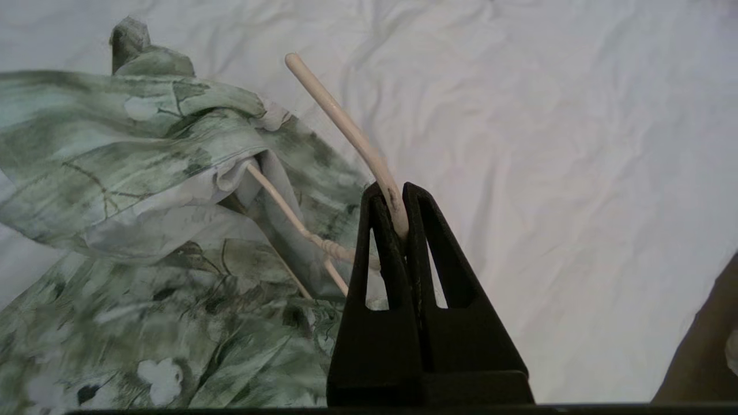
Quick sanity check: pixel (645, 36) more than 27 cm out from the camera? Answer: yes
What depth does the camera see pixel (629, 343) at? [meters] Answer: Looks like 0.458 m.
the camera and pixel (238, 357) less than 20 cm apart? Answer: no
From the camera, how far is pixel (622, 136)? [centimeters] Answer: Depth: 51.7 cm.
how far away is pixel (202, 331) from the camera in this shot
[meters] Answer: I'd estimate 0.364 m.
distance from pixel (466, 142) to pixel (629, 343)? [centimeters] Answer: Around 32.4 cm, point to point.
